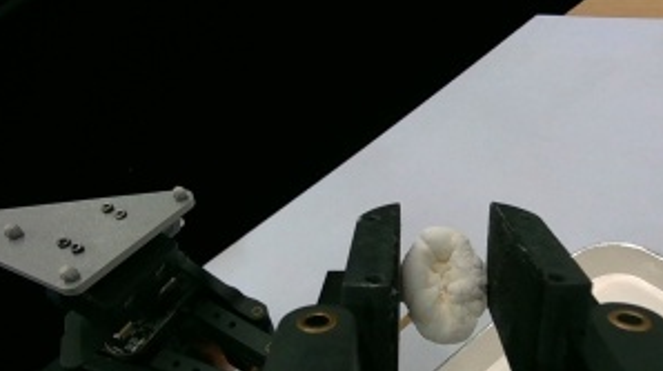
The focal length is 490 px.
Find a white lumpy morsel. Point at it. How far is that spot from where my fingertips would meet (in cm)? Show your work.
Where the fingertips would meet: pixel (442, 241), depth: about 11.2 cm
White lumpy morsel: pixel (443, 281), depth: about 8.7 cm
Ahead = object depth - fingertip depth = 8.7 - 11.2 = -2.5 cm
Right of the fingertips: about -0.2 cm
Down from the fingertips: about 0.6 cm
Distance = sqrt(ahead^2 + right^2 + down^2) = sqrt((-2.5)^2 + (-0.2)^2 + 0.6^2) = 2.6 cm
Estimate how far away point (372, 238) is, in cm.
9.2
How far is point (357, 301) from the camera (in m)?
0.075
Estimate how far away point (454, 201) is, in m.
0.392
